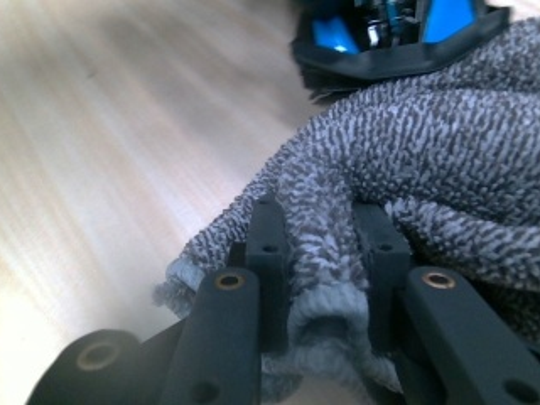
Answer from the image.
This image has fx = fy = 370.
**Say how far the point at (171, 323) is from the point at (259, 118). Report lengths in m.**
0.086

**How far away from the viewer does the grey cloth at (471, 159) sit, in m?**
0.079

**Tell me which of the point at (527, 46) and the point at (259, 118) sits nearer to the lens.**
point at (527, 46)

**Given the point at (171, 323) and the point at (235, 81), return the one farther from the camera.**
point at (235, 81)

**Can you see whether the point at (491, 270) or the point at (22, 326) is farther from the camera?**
point at (22, 326)

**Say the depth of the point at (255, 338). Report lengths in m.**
0.055

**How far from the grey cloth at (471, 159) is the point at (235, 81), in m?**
0.113

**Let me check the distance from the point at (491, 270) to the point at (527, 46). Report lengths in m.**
0.057

